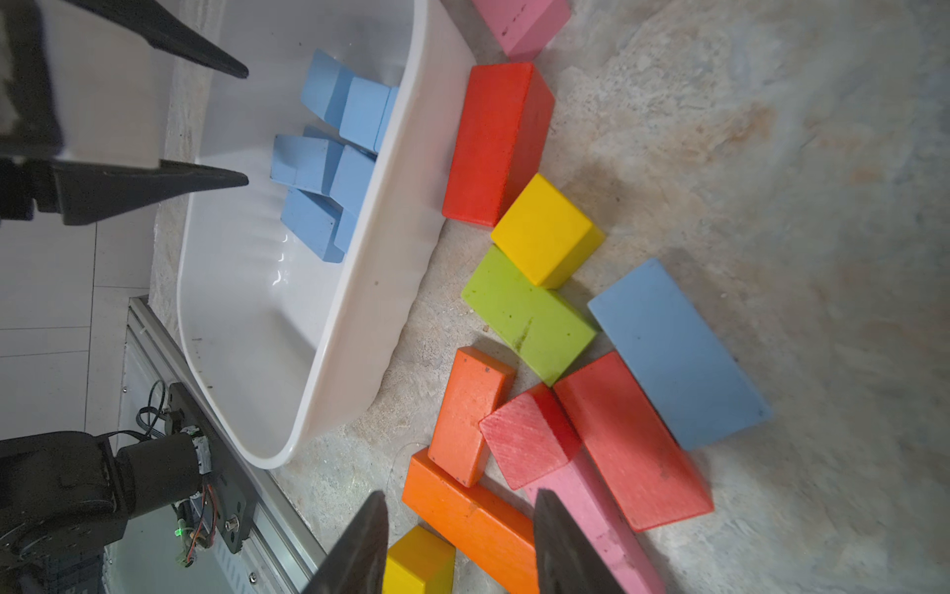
Which sits closer to the frame's right border: the long matte sky-blue brick located at <707, 401> or the yellow cube located at <546, 236>? the long matte sky-blue brick
Suppose a robot drags the white plastic tray located at <292, 324> a little to the right. Relative to the image, is that toward the centre or away from the centre? toward the centre
Does a push to the right in the image carry the long matte sky-blue brick located at <707, 401> toward or away from the yellow cube located at <546, 236>? away from
Would the white plastic tray located at <292, 324> sit on the right once the photo is rotated through 180 degrees? yes
